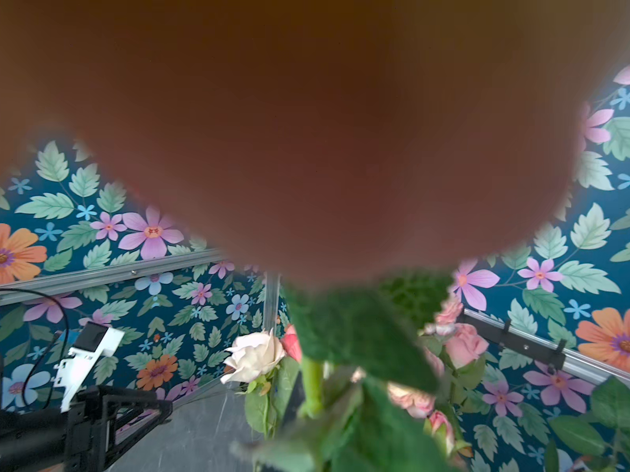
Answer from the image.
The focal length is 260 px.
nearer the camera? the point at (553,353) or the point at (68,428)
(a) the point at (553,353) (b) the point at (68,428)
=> b
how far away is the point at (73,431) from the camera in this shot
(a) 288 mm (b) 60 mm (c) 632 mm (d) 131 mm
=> a
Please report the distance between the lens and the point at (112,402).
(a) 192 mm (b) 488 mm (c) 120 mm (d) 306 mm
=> d
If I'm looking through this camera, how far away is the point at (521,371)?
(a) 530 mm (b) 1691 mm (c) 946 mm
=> a
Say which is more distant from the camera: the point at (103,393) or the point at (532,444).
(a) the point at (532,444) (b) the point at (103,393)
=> a
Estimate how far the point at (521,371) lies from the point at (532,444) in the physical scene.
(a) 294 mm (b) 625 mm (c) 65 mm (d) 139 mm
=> d
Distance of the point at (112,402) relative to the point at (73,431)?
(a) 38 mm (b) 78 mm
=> a
